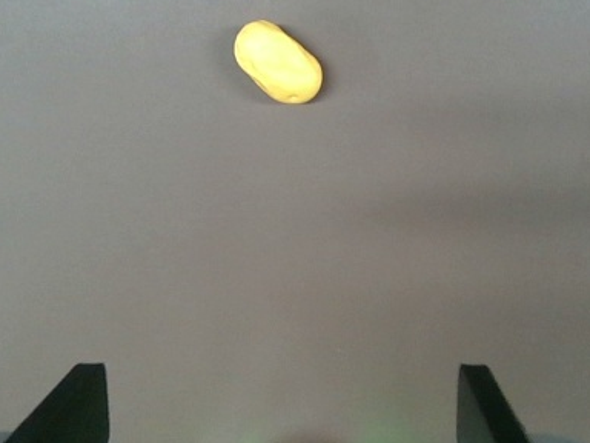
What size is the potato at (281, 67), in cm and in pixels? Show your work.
Physical size ≈ 9.1 cm
Edge pixels: (240, 31), (315, 97)
Size in the image = √((315 - 240)² + (97 - 31)²) = 100 px
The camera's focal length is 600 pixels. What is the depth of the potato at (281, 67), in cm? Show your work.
Depth = focal length · physical size / size in the image = 600 · 9.1 / 100 = 54.6 cm
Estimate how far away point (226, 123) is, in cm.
61.0
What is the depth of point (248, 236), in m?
0.641
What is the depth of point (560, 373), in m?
0.678
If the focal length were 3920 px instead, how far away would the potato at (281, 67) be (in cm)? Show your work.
Depth = focal length · physical size / size in the image = 3920 · 9.1 / 100 = 356.7 cm
